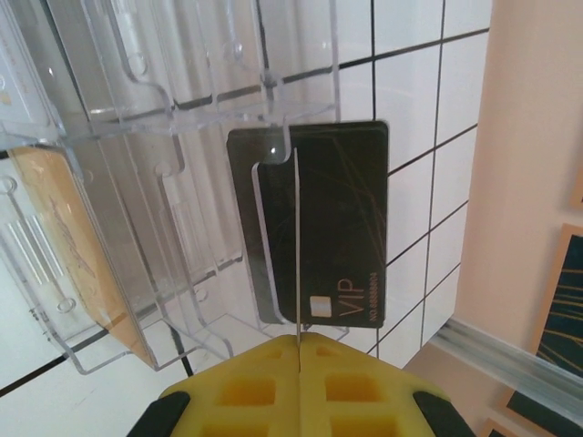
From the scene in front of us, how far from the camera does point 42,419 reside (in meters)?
0.177

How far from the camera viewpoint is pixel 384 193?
0.121 m

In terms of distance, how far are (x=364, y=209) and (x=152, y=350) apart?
15.5cm

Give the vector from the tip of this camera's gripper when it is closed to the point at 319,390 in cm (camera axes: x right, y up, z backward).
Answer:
(0.3, 0.4, 2.9)

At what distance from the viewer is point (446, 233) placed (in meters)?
0.448

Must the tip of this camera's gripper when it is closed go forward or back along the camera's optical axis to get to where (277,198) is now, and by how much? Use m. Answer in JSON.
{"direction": "forward", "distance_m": 0.030}

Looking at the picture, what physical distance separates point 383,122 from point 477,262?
48.0 centimetres

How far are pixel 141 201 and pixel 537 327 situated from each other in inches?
21.56

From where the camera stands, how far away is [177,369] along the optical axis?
0.224m

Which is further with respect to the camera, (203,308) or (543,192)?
(543,192)

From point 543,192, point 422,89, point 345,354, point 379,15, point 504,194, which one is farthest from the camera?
point 504,194

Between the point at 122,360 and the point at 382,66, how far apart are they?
0.265 m

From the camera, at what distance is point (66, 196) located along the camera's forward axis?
0.503ft

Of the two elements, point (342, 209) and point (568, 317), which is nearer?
point (342, 209)

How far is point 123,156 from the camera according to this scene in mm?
165

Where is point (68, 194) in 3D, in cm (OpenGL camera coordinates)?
(-9.5, 1.2, -15.3)

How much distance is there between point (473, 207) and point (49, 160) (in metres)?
0.472

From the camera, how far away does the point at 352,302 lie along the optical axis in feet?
0.479

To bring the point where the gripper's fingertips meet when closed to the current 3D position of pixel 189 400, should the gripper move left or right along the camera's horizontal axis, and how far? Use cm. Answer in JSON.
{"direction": "left", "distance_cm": 2.0}

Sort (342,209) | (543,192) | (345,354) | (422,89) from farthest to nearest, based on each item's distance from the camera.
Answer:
(543,192) → (422,89) → (342,209) → (345,354)

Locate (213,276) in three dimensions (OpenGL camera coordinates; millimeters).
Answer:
(-47, -33, -220)

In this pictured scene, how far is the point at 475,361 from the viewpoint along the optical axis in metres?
0.552

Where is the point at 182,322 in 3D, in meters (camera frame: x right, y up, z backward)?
(-0.065, -0.060, -0.215)

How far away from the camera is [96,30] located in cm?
14.5

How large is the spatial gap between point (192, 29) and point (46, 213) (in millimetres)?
107

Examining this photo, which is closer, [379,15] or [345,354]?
[345,354]

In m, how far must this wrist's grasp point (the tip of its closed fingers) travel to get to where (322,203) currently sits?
0.053
